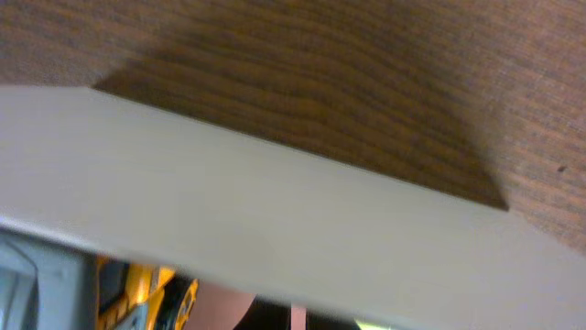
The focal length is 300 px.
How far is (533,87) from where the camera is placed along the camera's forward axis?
11.5 cm

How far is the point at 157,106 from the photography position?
12.6 centimetres

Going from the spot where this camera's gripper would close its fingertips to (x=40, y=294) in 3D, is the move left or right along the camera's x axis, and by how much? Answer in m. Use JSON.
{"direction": "left", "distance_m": 0.057}

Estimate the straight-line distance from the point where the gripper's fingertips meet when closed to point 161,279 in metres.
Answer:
0.045

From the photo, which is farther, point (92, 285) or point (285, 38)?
point (285, 38)

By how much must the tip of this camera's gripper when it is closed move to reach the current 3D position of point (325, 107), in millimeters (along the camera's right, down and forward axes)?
(15, -58, 26)

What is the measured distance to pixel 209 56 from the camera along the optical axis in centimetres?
12.0

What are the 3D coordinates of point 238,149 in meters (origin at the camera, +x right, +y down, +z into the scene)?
(-0.019, -0.005, 0.109)

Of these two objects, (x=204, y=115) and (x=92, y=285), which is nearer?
(x=92, y=285)

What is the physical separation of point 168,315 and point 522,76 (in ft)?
0.541

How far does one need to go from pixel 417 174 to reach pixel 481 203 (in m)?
0.031

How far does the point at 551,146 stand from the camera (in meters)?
0.120

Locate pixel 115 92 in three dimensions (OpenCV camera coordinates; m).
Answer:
(-0.074, -0.030, 0.125)

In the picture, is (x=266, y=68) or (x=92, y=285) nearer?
(x=92, y=285)

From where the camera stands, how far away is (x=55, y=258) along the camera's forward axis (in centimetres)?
6.6

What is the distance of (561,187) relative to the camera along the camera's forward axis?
124 mm

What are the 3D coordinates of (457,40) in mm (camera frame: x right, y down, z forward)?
(64, -47, 113)

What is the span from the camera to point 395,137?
12.2 centimetres

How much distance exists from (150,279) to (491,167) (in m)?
0.136

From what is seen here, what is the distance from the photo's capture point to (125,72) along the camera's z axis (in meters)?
0.123

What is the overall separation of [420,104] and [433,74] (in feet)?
0.041

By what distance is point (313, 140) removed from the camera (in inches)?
4.89

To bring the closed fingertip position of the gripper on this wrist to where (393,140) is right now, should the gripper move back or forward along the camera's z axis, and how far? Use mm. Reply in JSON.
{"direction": "forward", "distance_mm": 28}

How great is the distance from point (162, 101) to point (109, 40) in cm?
3.2

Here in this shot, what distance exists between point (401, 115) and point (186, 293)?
0.374 feet
